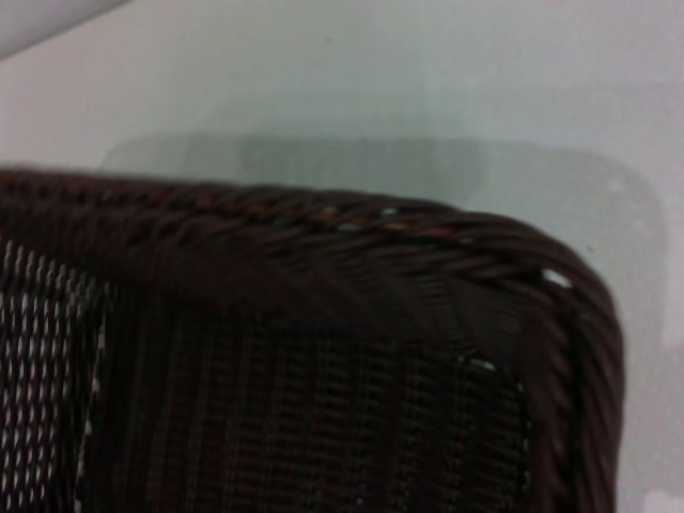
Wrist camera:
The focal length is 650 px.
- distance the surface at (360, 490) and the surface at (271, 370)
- Around 6.8 cm.
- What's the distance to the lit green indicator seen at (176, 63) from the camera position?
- I can't answer that: there isn't a lit green indicator in the photo.
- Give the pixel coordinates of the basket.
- (322, 364)
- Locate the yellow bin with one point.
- I don't see the yellow bin anywhere in the frame.
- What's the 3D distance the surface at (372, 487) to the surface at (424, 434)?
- Around 3.3 cm.
